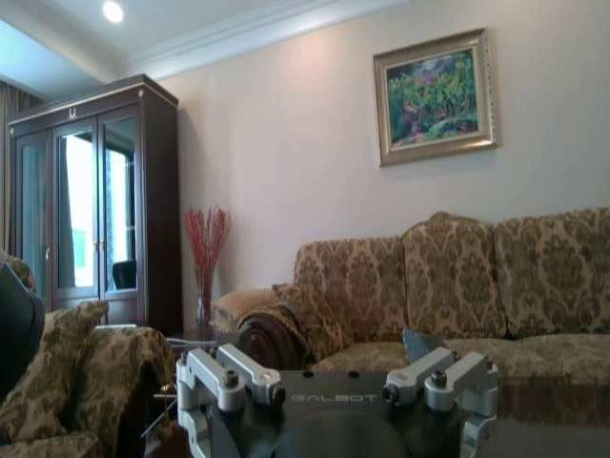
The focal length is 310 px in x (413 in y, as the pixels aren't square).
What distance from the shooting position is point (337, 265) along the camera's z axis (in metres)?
2.027

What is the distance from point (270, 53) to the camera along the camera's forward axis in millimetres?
2595

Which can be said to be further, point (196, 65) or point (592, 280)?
point (196, 65)

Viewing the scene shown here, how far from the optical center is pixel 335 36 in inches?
96.21

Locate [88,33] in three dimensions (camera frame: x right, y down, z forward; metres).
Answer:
(-1.948, -1.306, 2.687)

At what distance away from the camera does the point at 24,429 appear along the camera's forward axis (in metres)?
0.951

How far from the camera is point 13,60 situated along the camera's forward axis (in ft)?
8.472

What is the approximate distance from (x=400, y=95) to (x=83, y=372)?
2.205 metres

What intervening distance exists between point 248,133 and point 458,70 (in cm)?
164.8

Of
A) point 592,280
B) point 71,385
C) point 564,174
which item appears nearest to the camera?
point 71,385

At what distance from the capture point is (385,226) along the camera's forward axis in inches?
88.66

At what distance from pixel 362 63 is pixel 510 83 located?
40.18 inches

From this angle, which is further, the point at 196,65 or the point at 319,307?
the point at 196,65

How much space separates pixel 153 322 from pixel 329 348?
1.496m

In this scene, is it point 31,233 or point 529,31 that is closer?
point 529,31

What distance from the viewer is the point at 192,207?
2724 millimetres

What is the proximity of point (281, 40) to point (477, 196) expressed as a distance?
1.776m

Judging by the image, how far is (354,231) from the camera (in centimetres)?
231.0

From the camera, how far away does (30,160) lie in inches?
107.94

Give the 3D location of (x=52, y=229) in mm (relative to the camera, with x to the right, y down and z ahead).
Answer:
(-2163, -17, 2569)

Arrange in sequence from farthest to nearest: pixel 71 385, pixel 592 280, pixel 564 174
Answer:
1. pixel 564 174
2. pixel 592 280
3. pixel 71 385

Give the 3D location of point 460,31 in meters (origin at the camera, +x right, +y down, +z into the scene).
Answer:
(1.077, -1.073, 2.186)

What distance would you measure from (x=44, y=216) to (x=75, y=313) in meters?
2.087
